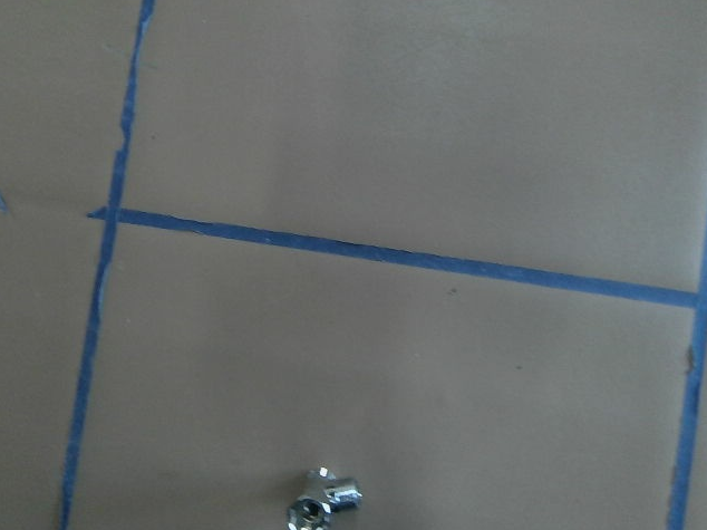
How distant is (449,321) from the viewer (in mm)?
343

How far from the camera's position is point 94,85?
372 mm

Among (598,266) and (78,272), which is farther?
(78,272)

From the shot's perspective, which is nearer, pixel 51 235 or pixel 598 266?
pixel 598 266

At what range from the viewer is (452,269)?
344 millimetres

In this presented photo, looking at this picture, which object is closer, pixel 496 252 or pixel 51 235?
pixel 496 252

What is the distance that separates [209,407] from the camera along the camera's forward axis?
0.356 meters

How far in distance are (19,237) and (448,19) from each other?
341 mm

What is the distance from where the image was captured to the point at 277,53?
1.183 feet

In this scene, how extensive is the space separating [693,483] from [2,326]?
48.1cm

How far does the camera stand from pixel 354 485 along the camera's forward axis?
0.313 metres

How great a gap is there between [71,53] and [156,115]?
0.081 m

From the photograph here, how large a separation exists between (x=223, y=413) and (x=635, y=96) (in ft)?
1.141

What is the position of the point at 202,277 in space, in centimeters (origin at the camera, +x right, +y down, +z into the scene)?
(-10.5, 0.9, 35.9)

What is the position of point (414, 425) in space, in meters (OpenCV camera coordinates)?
(0.040, 0.107, 0.343)

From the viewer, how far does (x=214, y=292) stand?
358 mm

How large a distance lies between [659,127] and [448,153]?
137 millimetres

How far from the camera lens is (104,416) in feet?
1.188

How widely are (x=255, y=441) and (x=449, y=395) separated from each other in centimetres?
13.5

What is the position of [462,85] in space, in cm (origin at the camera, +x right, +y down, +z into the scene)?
(7.4, -12.2, 34.8)

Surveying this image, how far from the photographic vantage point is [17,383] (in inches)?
14.52
